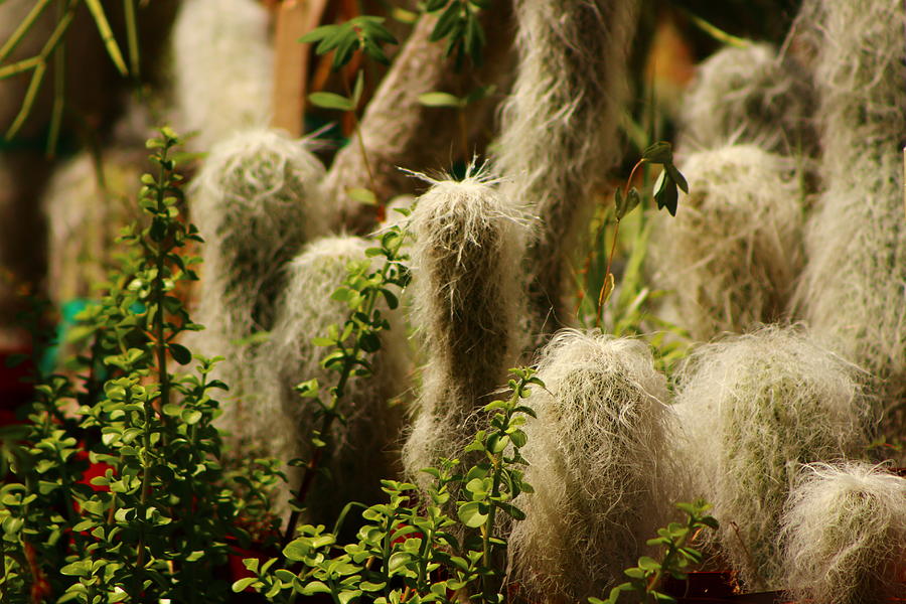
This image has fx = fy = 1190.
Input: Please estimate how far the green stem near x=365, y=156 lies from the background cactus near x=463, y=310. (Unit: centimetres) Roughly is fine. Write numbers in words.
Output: eighteen centimetres
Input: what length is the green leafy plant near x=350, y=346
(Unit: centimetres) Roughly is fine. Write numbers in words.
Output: fourteen centimetres
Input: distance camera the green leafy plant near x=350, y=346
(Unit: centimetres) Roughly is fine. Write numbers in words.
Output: fifty-five centimetres
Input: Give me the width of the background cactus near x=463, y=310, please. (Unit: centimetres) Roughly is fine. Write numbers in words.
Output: four centimetres
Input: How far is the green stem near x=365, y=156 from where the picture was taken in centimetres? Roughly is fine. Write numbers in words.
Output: sixty-five centimetres
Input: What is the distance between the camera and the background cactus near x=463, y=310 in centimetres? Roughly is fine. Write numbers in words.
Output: forty-nine centimetres
